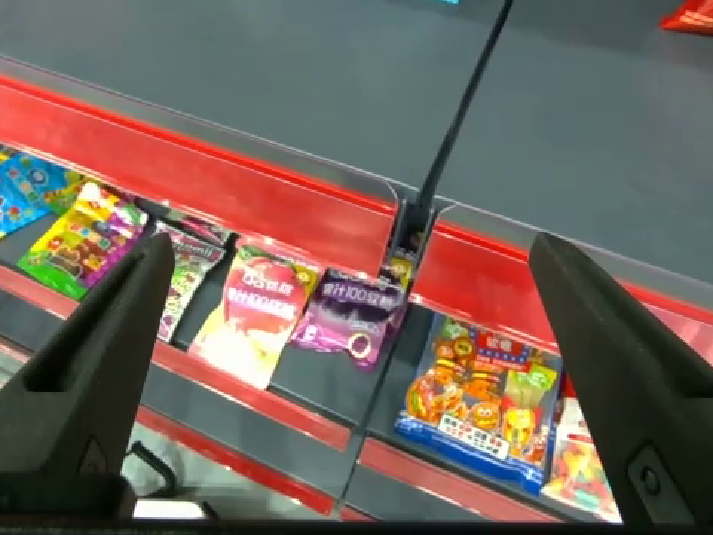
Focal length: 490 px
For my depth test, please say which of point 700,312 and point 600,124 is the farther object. point 600,124
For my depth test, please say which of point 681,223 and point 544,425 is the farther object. point 544,425
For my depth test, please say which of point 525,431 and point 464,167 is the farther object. point 525,431
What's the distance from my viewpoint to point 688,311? 18.8 centimetres
